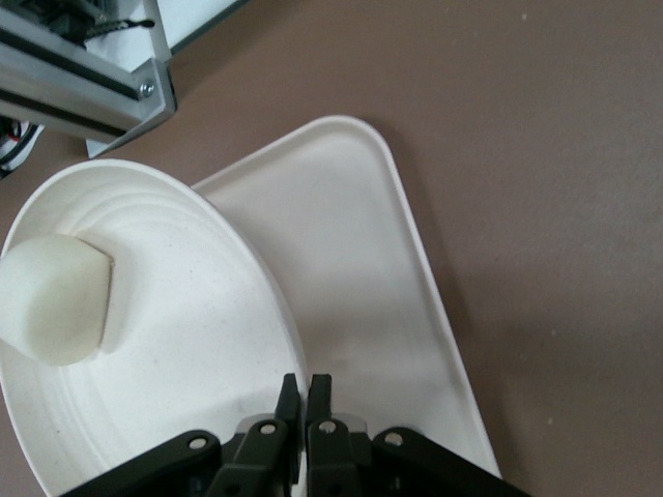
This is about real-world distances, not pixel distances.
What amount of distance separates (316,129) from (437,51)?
7.1cm

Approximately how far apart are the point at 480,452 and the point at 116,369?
19.1 centimetres

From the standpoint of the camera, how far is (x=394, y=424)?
19.5 cm

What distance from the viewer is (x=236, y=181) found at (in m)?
0.236

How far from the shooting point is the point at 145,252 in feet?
0.653

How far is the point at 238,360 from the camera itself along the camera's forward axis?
0.621 ft

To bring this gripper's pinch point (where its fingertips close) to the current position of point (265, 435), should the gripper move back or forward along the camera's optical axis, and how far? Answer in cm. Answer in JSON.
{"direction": "back", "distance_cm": 5.0}

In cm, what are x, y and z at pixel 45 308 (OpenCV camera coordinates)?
(-13.8, 2.8, 19.0)

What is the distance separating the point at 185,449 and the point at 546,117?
18.6 centimetres

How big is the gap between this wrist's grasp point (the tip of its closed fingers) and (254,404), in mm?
36

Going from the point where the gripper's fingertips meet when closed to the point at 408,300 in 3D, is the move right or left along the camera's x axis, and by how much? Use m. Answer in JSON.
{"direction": "right", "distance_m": 0.047}

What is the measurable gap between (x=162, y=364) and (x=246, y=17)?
208 millimetres

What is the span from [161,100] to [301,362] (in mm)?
200

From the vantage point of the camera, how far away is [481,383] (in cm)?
18.1

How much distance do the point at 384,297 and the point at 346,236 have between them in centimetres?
3.7

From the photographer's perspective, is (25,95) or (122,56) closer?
(25,95)

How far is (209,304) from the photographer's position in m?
0.193

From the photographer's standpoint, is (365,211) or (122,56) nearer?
(365,211)

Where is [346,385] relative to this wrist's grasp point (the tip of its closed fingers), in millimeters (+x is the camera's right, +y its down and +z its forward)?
(17, 10, 42)

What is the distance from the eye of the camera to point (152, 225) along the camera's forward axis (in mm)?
192

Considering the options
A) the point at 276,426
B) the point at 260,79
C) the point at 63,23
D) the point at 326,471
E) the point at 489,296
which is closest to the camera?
the point at 326,471

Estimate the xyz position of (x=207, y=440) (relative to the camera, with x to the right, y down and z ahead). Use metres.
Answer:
(-0.035, 0.053, 0.110)

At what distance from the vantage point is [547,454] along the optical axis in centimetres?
16.9

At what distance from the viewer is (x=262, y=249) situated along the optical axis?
0.748 feet

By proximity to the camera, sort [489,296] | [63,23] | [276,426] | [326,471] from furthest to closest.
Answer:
[63,23] → [489,296] → [276,426] → [326,471]

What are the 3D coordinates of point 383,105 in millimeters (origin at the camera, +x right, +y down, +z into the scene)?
(25, -74, 205)

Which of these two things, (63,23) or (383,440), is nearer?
(383,440)
